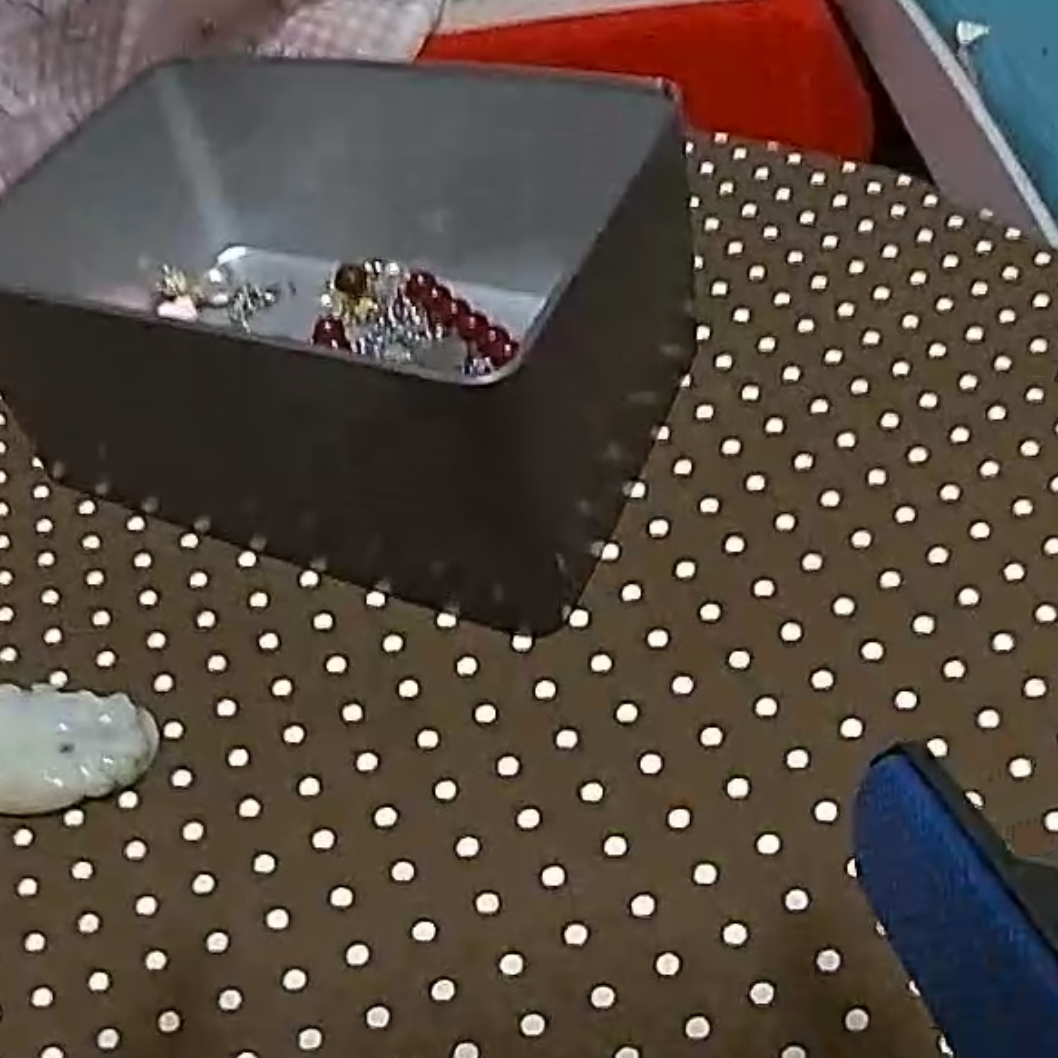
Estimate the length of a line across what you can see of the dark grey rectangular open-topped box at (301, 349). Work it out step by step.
True size ≈ 11.5 cm
Opposite edges: (240, 542), (392, 65)
Size in the image = √((392 - 240)² + (542 - 65)²) = 501 px
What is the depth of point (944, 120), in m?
0.91
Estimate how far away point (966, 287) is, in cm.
25.6
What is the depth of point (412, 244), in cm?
29.1
